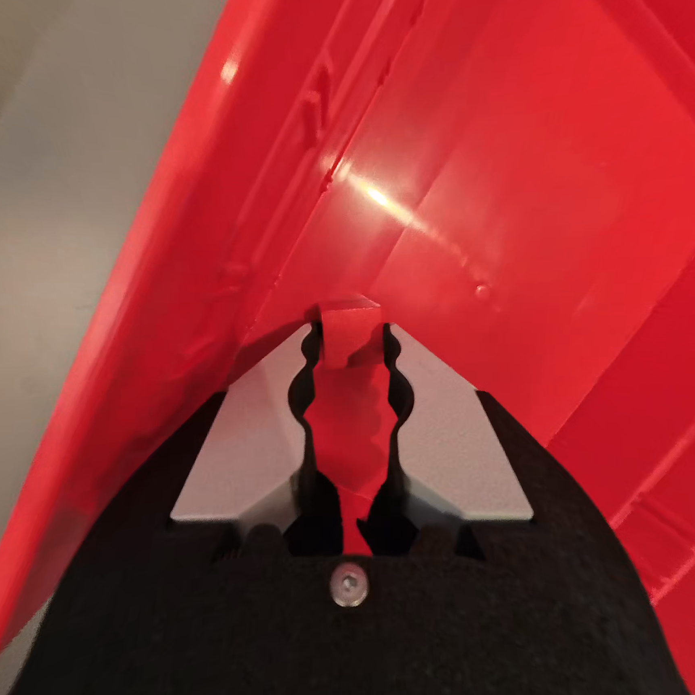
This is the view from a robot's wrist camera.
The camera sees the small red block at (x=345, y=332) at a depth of 136 mm.
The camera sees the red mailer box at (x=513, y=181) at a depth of 153 mm.
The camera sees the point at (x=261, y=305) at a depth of 151 mm.
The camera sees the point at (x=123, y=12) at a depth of 124 mm.
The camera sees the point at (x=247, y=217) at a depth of 77 mm.
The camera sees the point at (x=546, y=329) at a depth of 173 mm.
